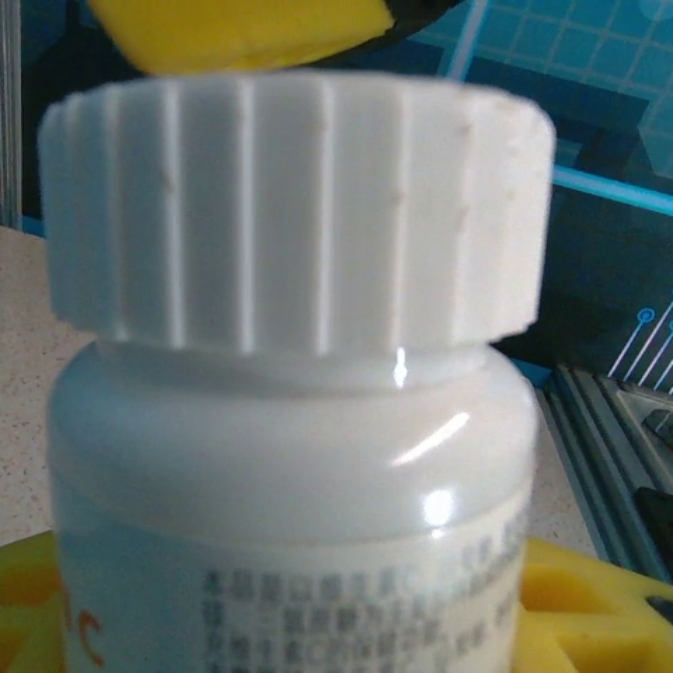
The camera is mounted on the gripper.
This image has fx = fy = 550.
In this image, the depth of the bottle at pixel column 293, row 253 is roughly 5 centimeters.
